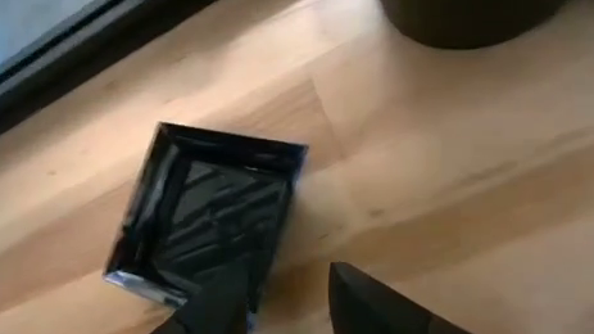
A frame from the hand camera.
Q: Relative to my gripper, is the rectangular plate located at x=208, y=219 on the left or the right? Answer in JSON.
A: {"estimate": "left"}
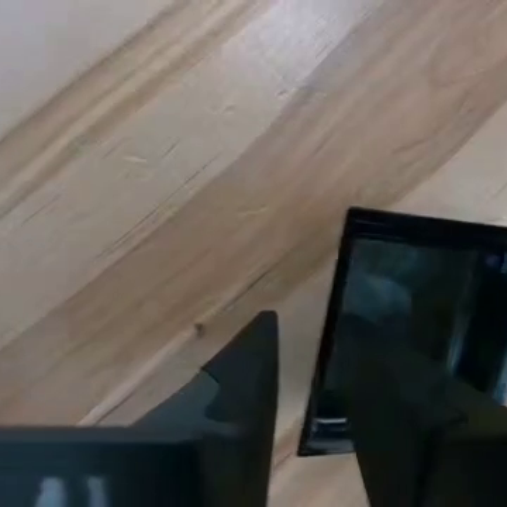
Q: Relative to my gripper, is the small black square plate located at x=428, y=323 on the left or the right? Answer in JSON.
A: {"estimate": "right"}
